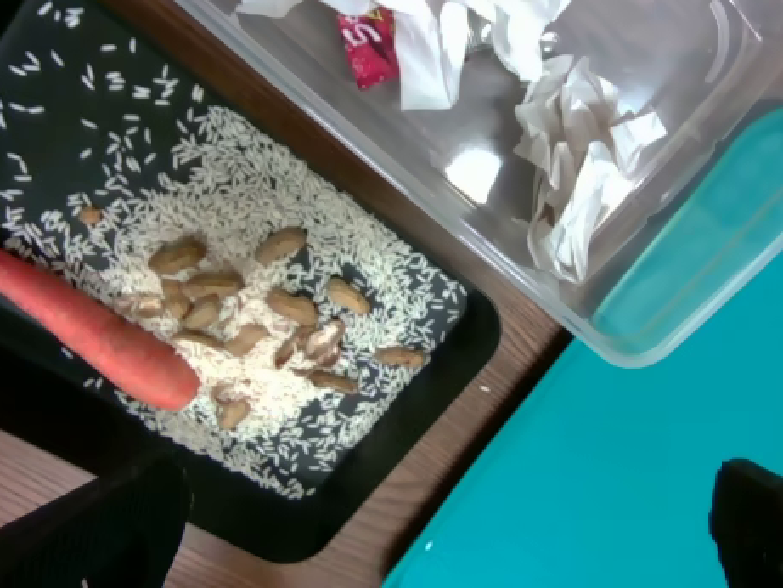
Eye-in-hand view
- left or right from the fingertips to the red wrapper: left
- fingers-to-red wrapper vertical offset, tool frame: 0.061 meters up
